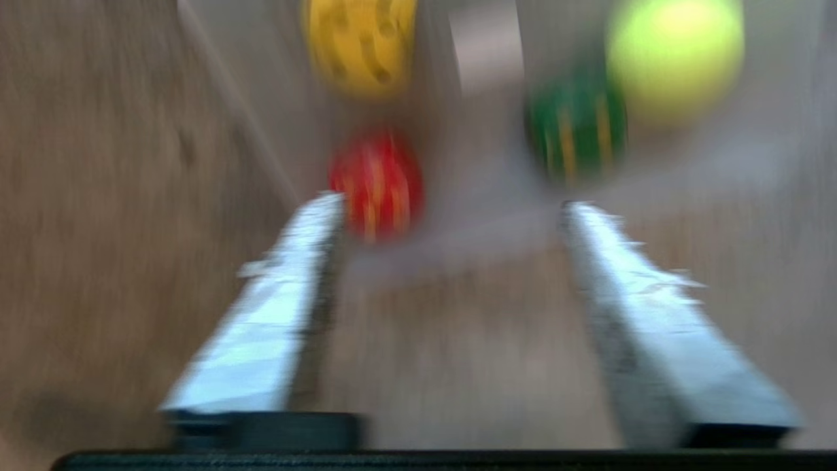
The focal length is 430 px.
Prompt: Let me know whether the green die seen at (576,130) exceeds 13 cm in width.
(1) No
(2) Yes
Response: (1)

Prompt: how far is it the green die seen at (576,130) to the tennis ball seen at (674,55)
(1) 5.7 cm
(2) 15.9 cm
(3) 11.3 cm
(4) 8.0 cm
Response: (1)

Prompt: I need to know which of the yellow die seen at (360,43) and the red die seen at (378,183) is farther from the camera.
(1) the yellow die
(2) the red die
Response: (2)

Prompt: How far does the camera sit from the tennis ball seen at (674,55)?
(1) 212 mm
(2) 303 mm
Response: (1)

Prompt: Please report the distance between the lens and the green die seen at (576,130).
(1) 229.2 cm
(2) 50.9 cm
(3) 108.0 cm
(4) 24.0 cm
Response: (4)

